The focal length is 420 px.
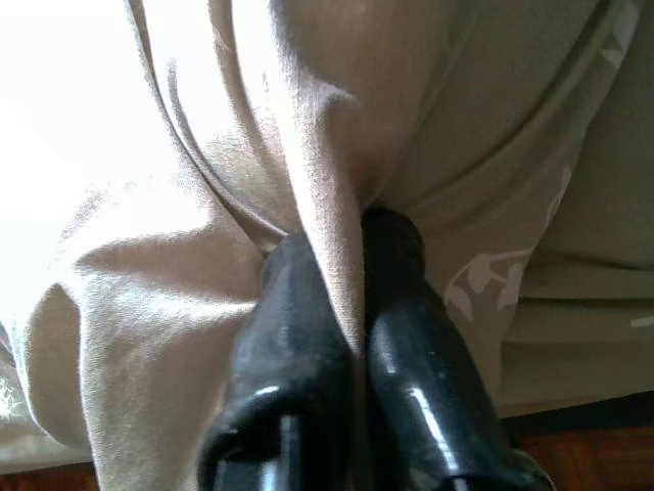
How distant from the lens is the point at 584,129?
0.097m

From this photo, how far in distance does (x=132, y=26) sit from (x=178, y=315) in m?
0.075

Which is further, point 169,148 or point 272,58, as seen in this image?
point 169,148

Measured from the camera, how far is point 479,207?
0.098 m

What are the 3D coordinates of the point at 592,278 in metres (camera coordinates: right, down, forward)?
(0.080, 0.012, 0.122)

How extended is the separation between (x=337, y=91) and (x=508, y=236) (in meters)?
0.063

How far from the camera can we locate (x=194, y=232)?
0.090 meters

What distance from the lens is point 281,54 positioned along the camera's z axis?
6.4 cm

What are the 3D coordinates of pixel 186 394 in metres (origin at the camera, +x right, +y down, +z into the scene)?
(-0.031, 0.034, 0.089)

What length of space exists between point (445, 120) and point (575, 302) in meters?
0.079

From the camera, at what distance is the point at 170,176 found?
0.094 m

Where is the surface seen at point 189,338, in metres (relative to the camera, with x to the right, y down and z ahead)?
(-0.030, 0.021, 0.088)

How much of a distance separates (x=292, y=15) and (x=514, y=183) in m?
0.065

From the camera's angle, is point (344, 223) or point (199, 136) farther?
point (199, 136)

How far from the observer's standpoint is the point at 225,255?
0.091 meters

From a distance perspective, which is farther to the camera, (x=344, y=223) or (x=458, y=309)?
(x=458, y=309)

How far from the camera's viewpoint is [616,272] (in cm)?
11.9

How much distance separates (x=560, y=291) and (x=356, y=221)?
0.305 ft

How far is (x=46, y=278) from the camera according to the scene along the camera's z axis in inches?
3.65

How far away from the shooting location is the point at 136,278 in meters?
0.089
